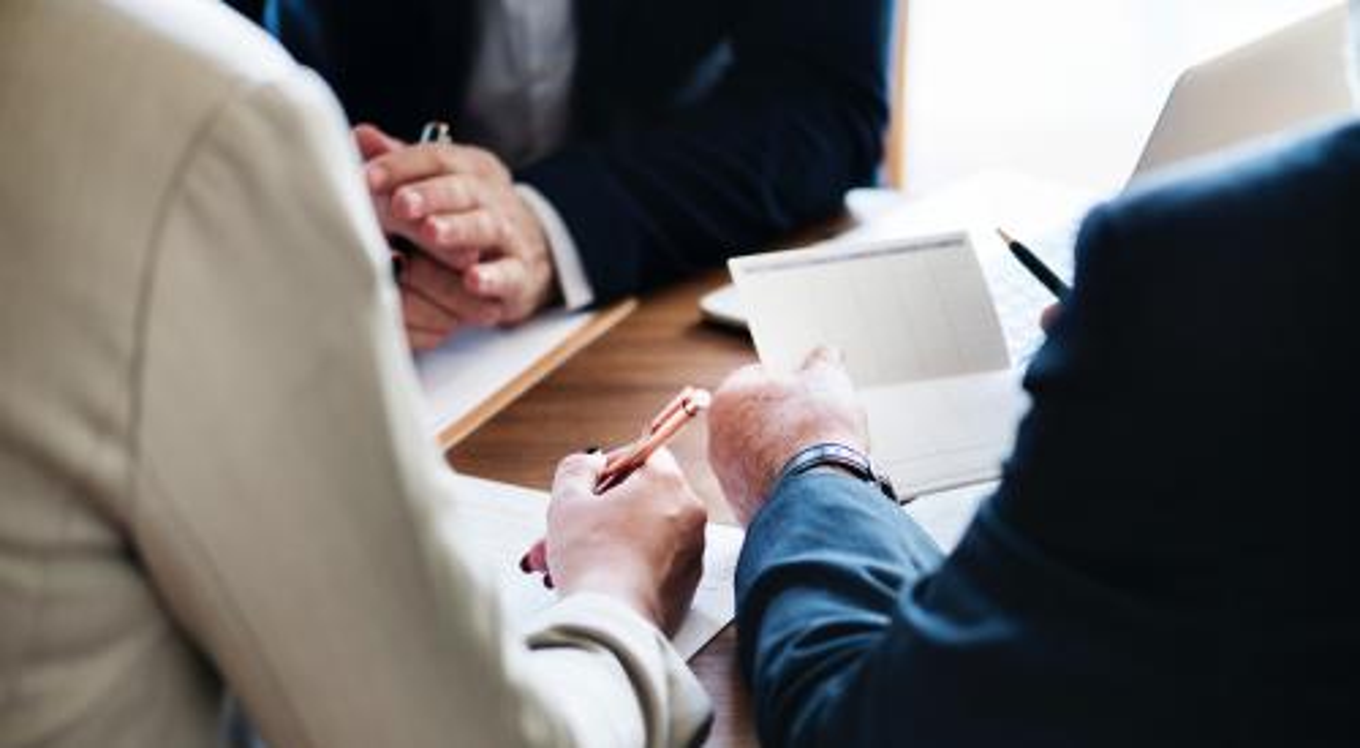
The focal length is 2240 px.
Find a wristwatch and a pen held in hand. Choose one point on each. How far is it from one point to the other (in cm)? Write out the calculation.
Wristwatch: pixel (836, 461), depth ~ 119.0 cm
Pen held in hand: pixel (632, 458), depth ~ 123.8 cm
Difference across the image ~ 10.9 cm
Depth difference = 123.8 - 119.0 = 4.8 cm
Total distance = sqrt(difference across the image**2 + depth difference**2) = sqrt(10.9**2 + 4.8**2) = 11.9 cm
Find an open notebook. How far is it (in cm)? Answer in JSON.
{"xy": [907, 344], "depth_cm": 137.5}
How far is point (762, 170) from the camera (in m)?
1.635
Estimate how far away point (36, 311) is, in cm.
87.7
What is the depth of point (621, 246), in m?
1.547
